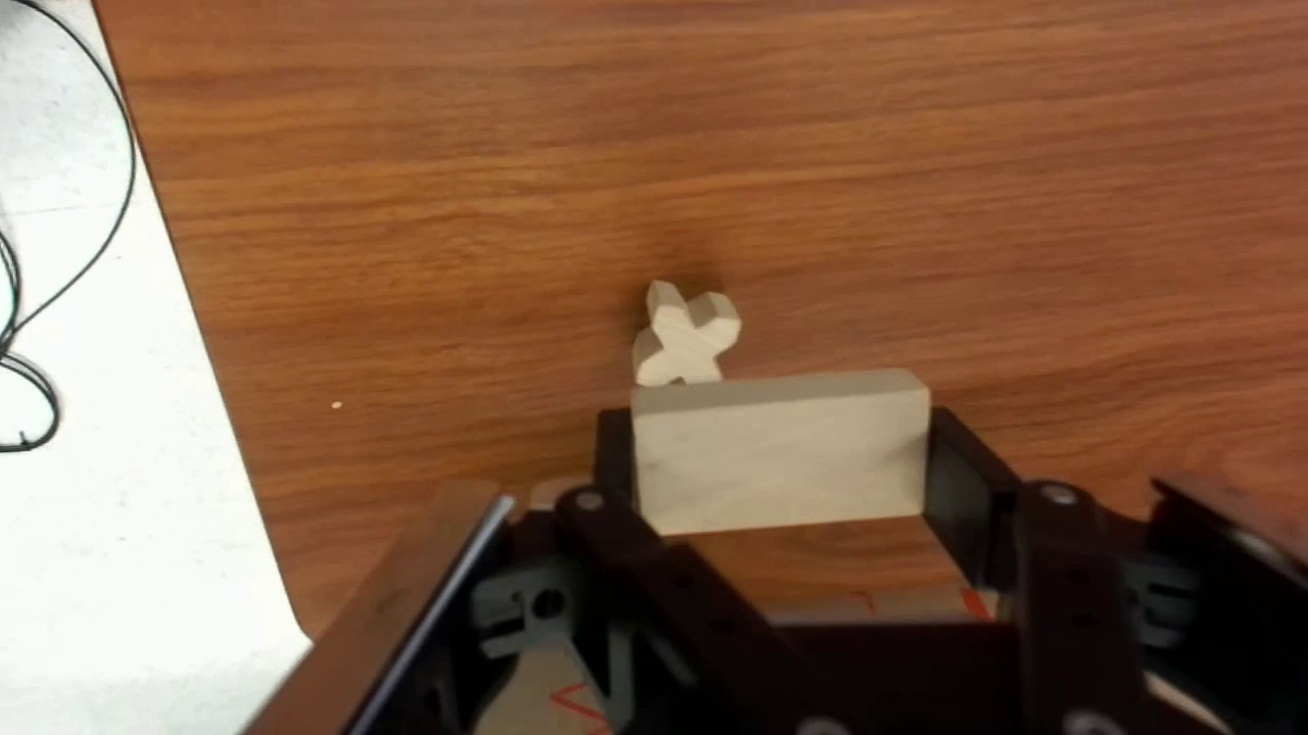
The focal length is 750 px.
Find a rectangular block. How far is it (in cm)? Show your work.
Location: (783, 454)
Opposite edges: (778, 379), (789, 525)
Apparent size = √((789 - 778)² + (525 - 379)²) = 146 px
Real size ≈ 2.9 cm
Depth = focal length · real size / apparent size = 750 · 2.9 / 146 = 14.9 cm
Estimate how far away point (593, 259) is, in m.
0.216
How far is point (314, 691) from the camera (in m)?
0.082
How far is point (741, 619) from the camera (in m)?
0.087
